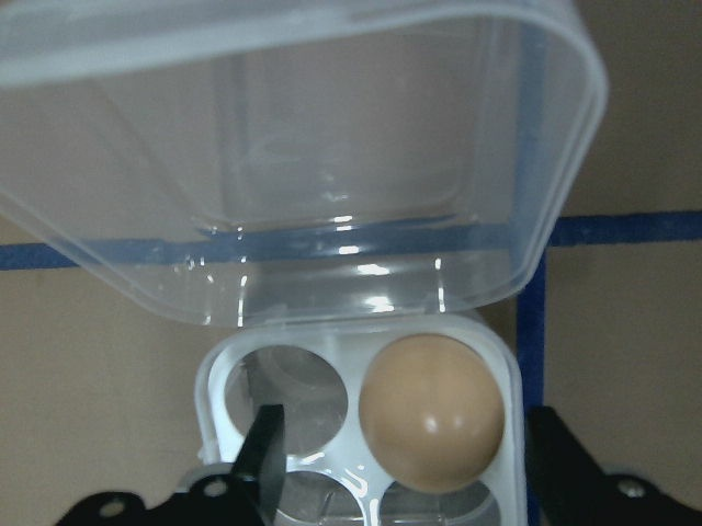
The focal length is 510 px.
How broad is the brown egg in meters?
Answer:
0.038 m.
